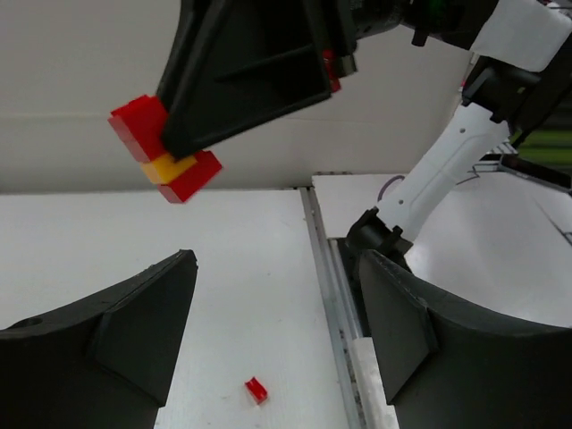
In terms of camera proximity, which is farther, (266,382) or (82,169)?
(82,169)

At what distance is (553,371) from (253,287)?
54.9cm

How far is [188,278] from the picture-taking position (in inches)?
5.55

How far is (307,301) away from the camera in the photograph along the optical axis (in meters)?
0.568

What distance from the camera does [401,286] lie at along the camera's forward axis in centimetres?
9.8

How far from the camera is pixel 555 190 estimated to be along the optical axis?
2.723 ft

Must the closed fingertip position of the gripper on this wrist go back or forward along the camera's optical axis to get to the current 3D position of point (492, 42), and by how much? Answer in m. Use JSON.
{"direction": "forward", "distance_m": 0.164}

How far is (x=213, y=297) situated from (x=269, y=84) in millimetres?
460

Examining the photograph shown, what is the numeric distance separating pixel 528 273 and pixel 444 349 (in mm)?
714

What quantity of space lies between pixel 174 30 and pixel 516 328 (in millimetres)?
653

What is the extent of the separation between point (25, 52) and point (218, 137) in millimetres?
640

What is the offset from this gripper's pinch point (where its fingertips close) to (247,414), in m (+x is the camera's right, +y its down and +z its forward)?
(-0.047, 0.231, 0.291)

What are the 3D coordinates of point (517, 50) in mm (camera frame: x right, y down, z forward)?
(228, -169, 345)

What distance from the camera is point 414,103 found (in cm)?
71.9

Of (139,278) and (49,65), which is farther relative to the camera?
(49,65)

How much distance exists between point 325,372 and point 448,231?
15.60 inches

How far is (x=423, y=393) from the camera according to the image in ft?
0.260

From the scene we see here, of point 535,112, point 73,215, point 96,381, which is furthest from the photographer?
point 73,215

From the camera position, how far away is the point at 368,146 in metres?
0.778

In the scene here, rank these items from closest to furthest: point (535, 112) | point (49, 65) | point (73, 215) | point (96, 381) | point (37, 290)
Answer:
point (96, 381) → point (535, 112) → point (37, 290) → point (49, 65) → point (73, 215)

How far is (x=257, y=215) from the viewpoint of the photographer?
0.701 meters

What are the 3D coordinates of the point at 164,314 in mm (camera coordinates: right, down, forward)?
(-41, 31, 113)

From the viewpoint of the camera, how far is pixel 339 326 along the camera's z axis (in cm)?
54.0

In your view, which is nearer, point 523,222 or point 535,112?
point 535,112

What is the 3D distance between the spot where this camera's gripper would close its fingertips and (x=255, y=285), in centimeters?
44.4

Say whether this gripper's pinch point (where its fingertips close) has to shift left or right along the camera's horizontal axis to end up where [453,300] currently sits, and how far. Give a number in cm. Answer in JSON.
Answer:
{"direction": "right", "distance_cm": 4.8}

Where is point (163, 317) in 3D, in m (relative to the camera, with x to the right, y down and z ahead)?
(-0.041, 0.032, 0.113)
